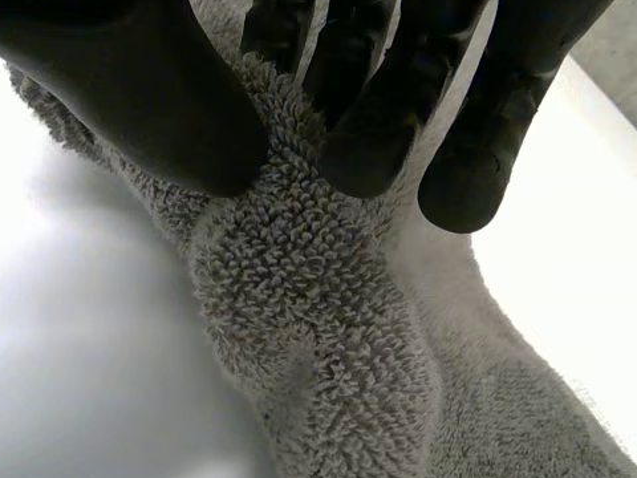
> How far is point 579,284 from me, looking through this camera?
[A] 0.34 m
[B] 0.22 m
A
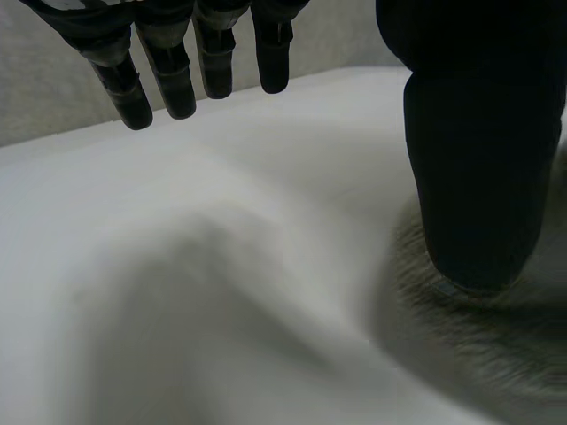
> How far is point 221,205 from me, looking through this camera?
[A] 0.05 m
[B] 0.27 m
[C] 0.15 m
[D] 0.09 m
B
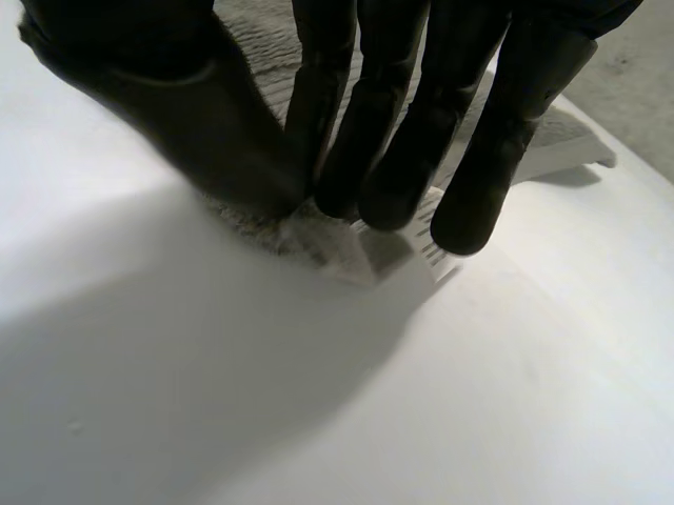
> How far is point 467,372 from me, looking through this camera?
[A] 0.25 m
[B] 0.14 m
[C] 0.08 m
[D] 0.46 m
B
